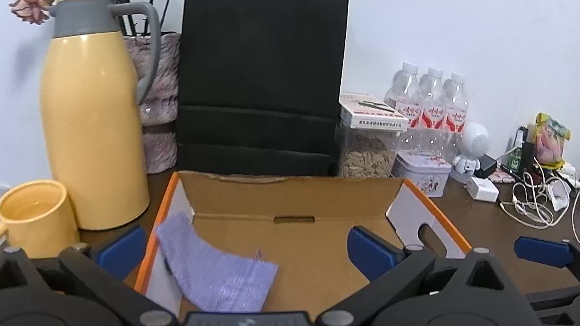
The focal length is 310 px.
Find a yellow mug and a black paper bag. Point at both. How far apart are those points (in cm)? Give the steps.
Yellow mug: pixel (33, 224), depth ≈ 26.4 cm
Black paper bag: pixel (262, 79), depth ≈ 46.7 cm
Gap in the image plane ≈ 31.3 cm
Depth gap = 46.7 − 26.4 = 20.3 cm
Distance = √(gap in the image plane² + depth gap²) = √(31.3² + 20.3²) = 37.3 cm
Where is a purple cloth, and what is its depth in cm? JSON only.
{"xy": [215, 272], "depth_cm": 31.5}
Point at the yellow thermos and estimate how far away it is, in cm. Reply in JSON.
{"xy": [93, 121], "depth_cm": 32.7}
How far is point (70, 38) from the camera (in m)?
0.299
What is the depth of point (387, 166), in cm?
50.2
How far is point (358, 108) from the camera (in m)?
0.452
